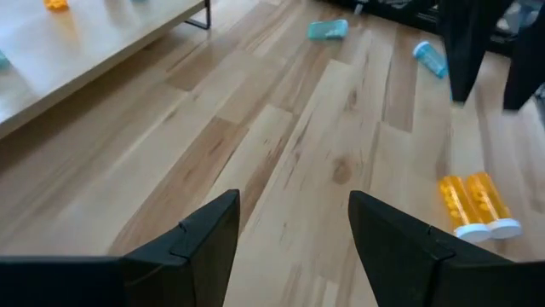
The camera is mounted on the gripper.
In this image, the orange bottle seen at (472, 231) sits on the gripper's right.
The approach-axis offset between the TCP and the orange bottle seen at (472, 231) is eleven centimetres.
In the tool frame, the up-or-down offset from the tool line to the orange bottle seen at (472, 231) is nine centimetres down.
